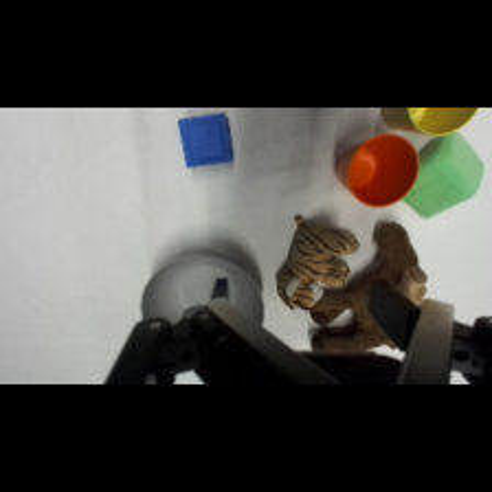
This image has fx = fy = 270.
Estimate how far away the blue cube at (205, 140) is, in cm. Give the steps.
Real span ≈ 5.5 cm
Endpoints: (183, 143), (229, 137)
Span in the image = √((229 − 183)² + (143 − 137)²) = 46 px
Depth = focal length × real span / span in the image = 270 × 5.5 / 46 = 32.3 cm
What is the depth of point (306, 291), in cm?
38.3
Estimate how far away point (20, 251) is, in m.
0.414
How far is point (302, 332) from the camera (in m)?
0.463
